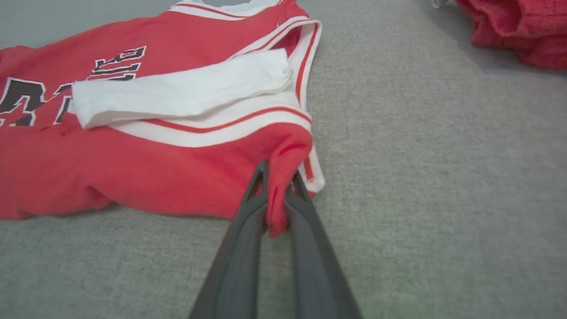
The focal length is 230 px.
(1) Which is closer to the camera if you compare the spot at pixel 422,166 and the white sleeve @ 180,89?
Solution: I'd say the spot at pixel 422,166.
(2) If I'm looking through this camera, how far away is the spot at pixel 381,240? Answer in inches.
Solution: Maybe 3.8 in.
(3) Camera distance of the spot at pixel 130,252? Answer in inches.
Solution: About 4.1 in.
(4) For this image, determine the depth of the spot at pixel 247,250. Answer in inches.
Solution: I'd estimate 2.6 in.
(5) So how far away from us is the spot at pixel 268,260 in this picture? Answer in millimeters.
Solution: The camera is 96 mm from the spot at pixel 268,260.
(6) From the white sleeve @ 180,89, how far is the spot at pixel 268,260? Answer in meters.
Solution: Around 0.113 m.
